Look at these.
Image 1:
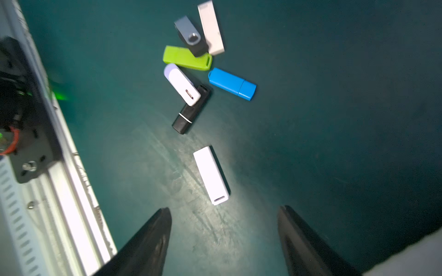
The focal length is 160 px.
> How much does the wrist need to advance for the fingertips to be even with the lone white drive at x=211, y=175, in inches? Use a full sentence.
In the pointing direction, the distance still to close between the jaws and the lone white drive at x=211, y=175 is 2.7in.
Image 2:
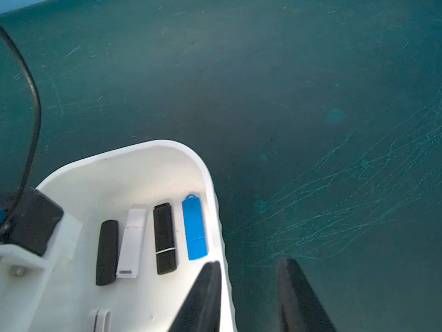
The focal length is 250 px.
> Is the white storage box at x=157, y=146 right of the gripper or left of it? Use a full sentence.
In this image, the white storage box at x=157, y=146 sits on the gripper's left.
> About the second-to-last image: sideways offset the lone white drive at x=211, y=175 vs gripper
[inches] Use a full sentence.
To be in line with the lone white drive at x=211, y=175, the fingertips should slide 0.4in left.
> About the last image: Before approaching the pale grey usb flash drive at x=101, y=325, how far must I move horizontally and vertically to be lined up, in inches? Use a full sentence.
Depth aside, aligning with the pale grey usb flash drive at x=101, y=325 needs a move of 4.9in left and 5.8in down.
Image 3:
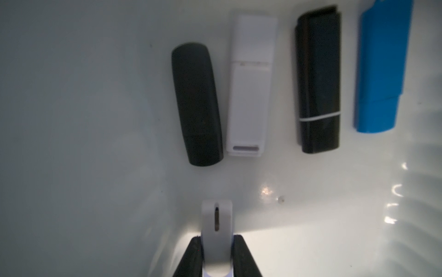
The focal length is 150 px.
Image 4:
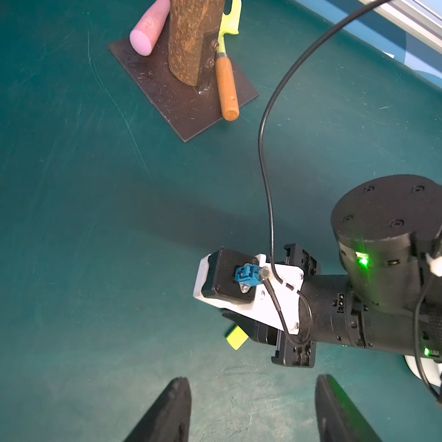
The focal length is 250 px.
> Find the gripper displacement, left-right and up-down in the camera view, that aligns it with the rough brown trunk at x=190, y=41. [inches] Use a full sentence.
The lateral and vertical move bringing the gripper in line with the rough brown trunk at x=190, y=41 is 2.8in left and 5.4in up.
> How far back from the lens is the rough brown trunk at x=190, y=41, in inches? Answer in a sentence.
The distance from the camera to the rough brown trunk at x=190, y=41 comes out to 10.6in.
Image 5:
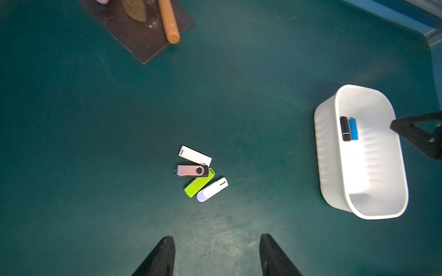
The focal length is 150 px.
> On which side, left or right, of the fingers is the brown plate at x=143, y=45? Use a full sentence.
With the gripper as reference, the brown plate at x=143, y=45 sits to the left.
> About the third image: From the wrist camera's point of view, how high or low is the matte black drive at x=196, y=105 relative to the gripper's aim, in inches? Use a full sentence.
In the eye-in-hand camera, the up/down gap between the gripper's aim and the matte black drive at x=196, y=105 is 2.8in up.
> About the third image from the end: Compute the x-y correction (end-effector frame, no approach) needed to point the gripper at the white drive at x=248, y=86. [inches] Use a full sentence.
Depth aside, aligning with the white drive at x=248, y=86 needs a move of 0.5in right and 3.1in up.
